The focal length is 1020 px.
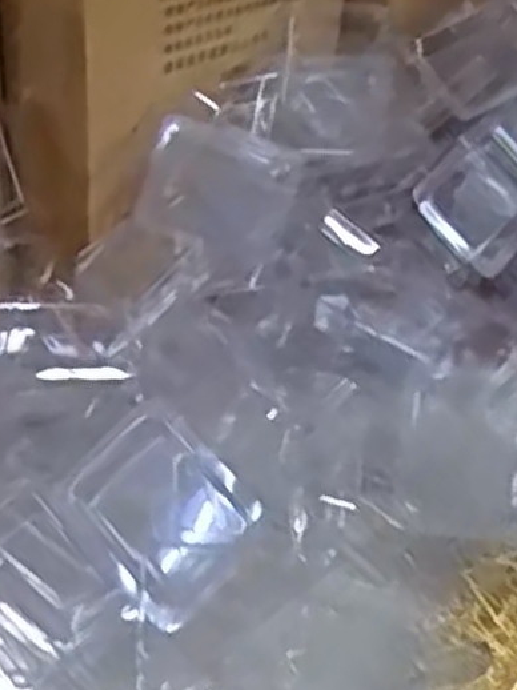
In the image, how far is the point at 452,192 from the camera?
717mm

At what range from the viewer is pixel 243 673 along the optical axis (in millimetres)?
485

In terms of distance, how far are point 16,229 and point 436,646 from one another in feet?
1.18

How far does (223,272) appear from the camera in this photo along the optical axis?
634 mm

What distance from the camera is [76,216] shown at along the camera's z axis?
64.1 cm

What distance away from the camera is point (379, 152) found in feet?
2.20

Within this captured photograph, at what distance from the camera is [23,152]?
0.63 meters

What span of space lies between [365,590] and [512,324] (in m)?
0.23

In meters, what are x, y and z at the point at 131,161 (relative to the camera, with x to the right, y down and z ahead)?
(-0.083, -0.119, 0.659)

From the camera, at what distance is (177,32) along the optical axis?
25.51 inches

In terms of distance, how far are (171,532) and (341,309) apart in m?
0.22

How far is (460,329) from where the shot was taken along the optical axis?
684mm

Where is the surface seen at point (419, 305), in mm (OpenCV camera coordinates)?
(106, -26, 680)

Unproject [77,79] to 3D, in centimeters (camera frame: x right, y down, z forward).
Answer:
(-10.8, -15.8, 60.2)

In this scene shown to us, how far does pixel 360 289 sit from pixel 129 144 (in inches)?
6.96

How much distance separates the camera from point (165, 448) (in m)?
0.50

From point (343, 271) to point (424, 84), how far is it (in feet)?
0.47
